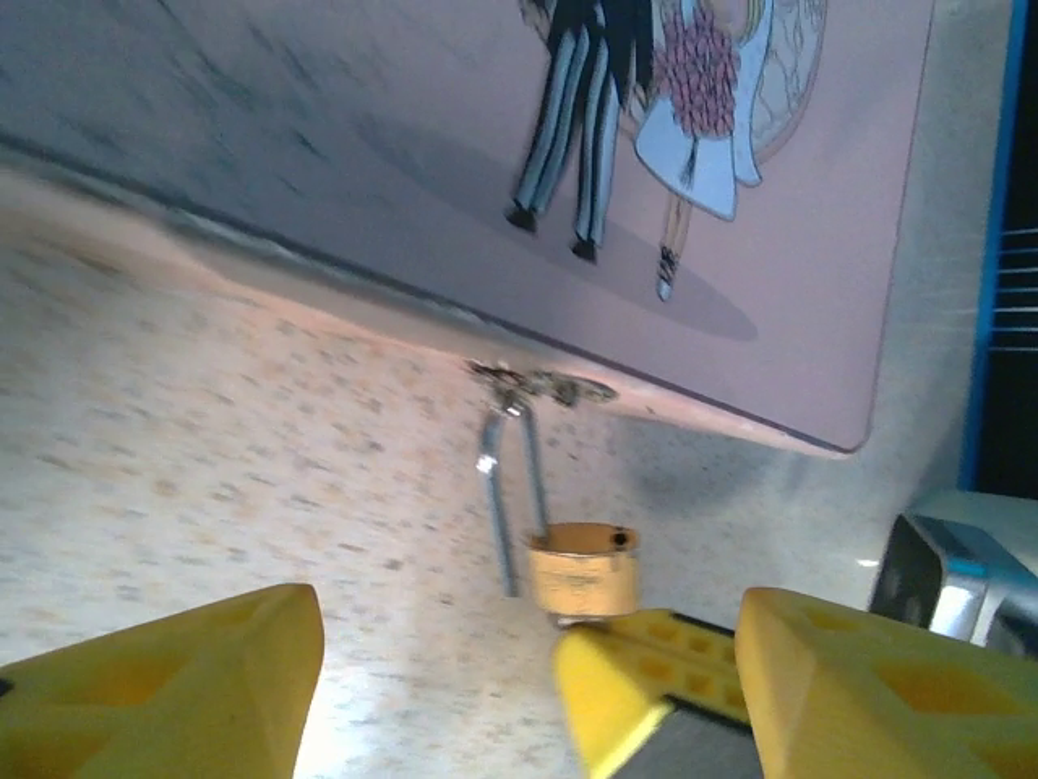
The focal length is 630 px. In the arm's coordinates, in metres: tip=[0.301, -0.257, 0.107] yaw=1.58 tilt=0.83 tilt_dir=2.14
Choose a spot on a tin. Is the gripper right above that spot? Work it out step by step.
Tin: pixel (407, 146)
Spot straight below the gripper: (278, 500)
Gap right in the image ~ -0.013 m (measured in the arm's xy plane; from this camera angle, the point appears right of the landing spot)
Gap up in the image ~ 0.068 m
Image right, in the arm's axes = (cos(yaw), sin(yaw)) = (cos(1.58), sin(1.58)) = (-0.009, 1.000)
Image up, in the arm's axes = (-sin(yaw), cos(yaw)) = (-1.000, -0.009)
Move = gap right * image right + gap up * image up = -0.013 * (-0.009, 1.000) + 0.068 * (-1.000, -0.009) = (-0.068, -0.014) m
New position = tip + move = (0.301, -0.257) + (-0.068, -0.014) = (0.233, -0.271) m
Distance to move = sqrt((-0.068)**2 + (-0.014)**2) = 0.069 m
Lined up (within 0.02 m)? 0.069 >= 0.02, so no
